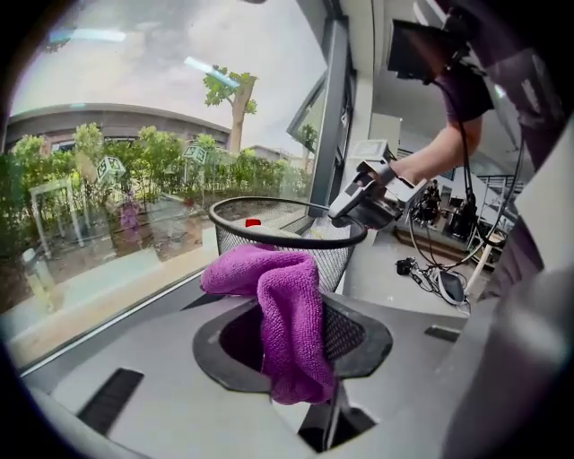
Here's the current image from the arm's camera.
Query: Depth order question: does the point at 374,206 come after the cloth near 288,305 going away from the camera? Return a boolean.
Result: True
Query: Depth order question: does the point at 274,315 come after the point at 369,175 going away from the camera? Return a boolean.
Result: False
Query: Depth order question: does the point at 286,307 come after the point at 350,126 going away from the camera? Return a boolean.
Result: False
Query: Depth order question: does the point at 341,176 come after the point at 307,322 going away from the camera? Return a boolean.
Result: True
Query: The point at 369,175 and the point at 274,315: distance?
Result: Roughly 26.5 cm.
